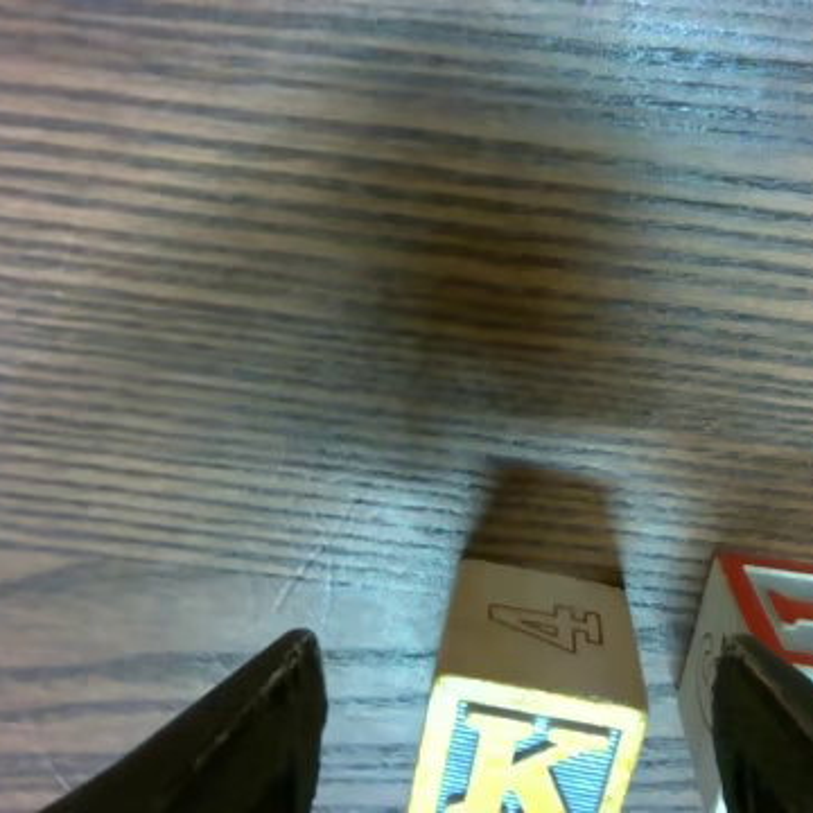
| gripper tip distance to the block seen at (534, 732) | 0.4in |
